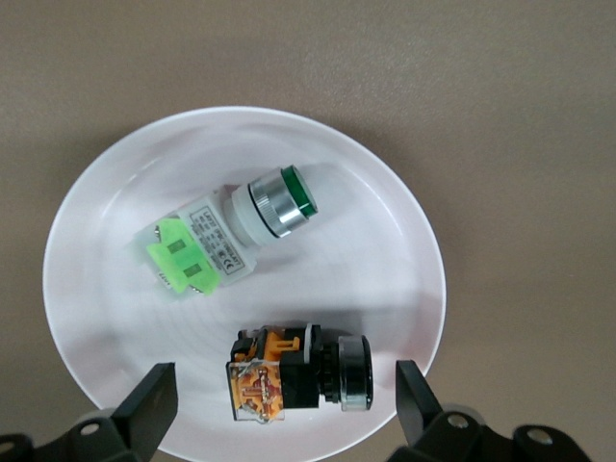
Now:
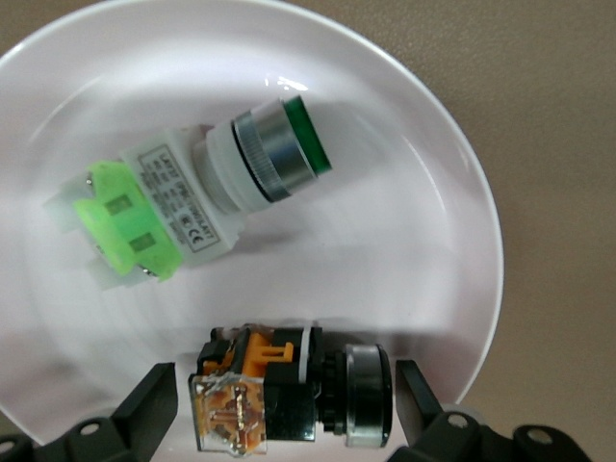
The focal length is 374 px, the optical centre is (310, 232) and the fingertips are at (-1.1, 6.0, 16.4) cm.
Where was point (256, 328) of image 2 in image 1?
[271, 329]
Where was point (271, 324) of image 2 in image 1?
[283, 325]
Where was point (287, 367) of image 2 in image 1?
[295, 354]
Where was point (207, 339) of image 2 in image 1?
[236, 338]
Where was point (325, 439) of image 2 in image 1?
[327, 406]
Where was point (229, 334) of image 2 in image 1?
[251, 334]
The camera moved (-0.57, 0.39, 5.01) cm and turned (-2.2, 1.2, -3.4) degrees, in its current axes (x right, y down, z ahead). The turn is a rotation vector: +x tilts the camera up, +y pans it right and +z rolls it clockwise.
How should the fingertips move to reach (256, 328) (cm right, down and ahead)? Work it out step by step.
Same point in image 1: (271, 329)
Lens distortion: small
Without the rotation = (271, 329) rotated by (2.2, -1.2, 3.4) degrees = (258, 311)
Disparity in y = 311 - 328 = -17 px
Pixels from centre = 311 - 232 = 79 px
Depth = (focal length × move down - pixels from centre × move ahead) / disparity = (374 × 0.39 - 79 × 5.01) / (-17) = (145.86 - 395.79) / (-17) = -249.93 / (-17) = 14.7 cm
Right of the camera = (x - centre x) × depth / focal length = (256 - 310) × 14.7 / 374 = -2.1 cm
Down from the camera = (y - centre y) × depth / focal length = (328 - 232) × 14.7 / 374 = 3.8 cm
From the fingertips = (right, down, depth) - fingertips = (-2.1, 3.8, 14.7) - (-1.1, 6.0, 16.4) = (-1.0, -2.2, -1.7) cm
Between the fingers? no
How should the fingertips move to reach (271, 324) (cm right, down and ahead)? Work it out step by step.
Same point in image 1: (283, 325)
Lens distortion: small
Without the rotation = (283, 325) rotated by (2.2, -1.2, 3.4) degrees = (270, 308)
Disparity in y = 308 - 324 = -16 px
Pixels from centre = 308 - 232 = 76 px
Depth = (focal length × move down - pixels from centre × move ahead) / disparity = (374 × 0.39 - 76 × 5.01) / (-16) = (145.86 - 380.76) / (-16) = -234.9 / (-16) = 14.7 cm
Right of the camera = (x - centre x) × depth / focal length = (271 - 310) × 14.7 / 374 = -1.5 cm
Down from the camera = (y - centre y) × depth / focal length = (324 - 232) × 14.7 / 374 = 3.6 cm
From the fingertips = (right, down, depth) - fingertips = (-1.5, 3.6, 14.7) - (-1.1, 6.0, 16.4) = (-0.4, -2.4, -1.7) cm
Between the fingers? no
